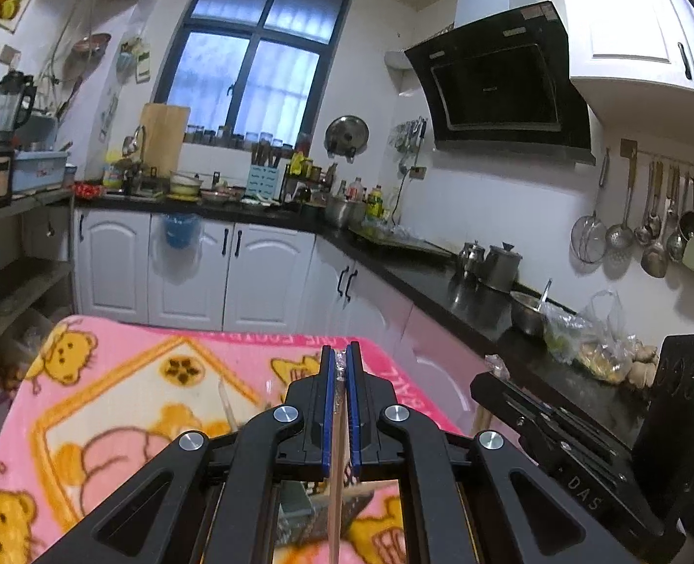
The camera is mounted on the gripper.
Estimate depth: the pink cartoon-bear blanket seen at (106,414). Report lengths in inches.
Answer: Estimated at 12.4 inches.
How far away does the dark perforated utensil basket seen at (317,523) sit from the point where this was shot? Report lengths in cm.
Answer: Approximately 23.1 centimetres.
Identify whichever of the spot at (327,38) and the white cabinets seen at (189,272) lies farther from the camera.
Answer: The spot at (327,38).
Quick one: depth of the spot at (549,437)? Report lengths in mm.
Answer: Estimated at 101 millimetres.
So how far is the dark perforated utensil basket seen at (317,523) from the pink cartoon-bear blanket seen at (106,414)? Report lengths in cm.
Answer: ~34.7 centimetres
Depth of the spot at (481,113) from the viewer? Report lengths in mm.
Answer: I'd say 1070 millimetres.
